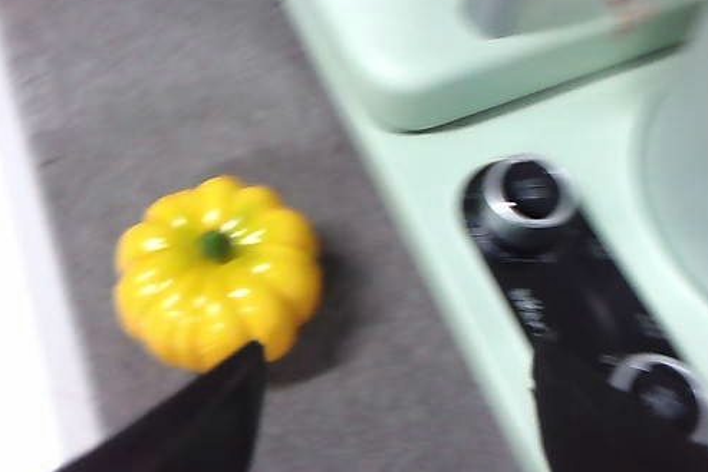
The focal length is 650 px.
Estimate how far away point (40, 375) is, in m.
0.28
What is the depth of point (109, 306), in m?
0.29
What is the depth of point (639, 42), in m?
0.29
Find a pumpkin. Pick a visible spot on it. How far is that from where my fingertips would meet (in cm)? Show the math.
Where the fingertips would meet: at (401, 361), depth ≈ 12.3 cm
Pumpkin: at (217, 266), depth ≈ 25.1 cm
Ahead = object depth - fingertip depth = 25.1 - 12.3 = 12.8 cm
Right of the fingertips ≈ -7.0 cm
Down from the fingertips ≈ -0.6 cm
Distance = √(ahead² + right² + down²) = √(12.8² + (-7.0)² + (-0.6)²) = 14.6 cm
